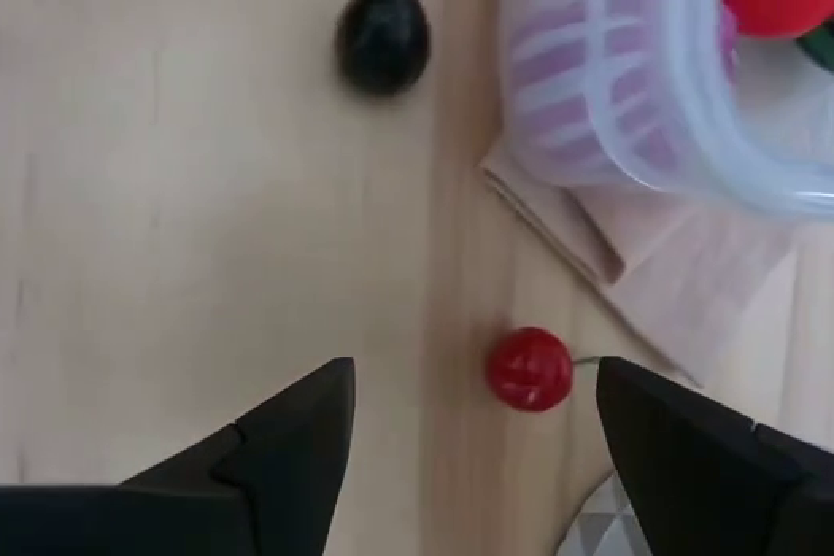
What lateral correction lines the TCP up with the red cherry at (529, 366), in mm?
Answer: Around 13 mm right.
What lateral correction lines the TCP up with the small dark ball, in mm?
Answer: Around 23 mm left.
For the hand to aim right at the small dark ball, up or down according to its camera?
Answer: Up in the wrist-cam view.
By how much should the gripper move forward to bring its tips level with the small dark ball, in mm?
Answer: Something like 32 mm.
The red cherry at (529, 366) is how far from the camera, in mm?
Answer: Close to 136 mm.
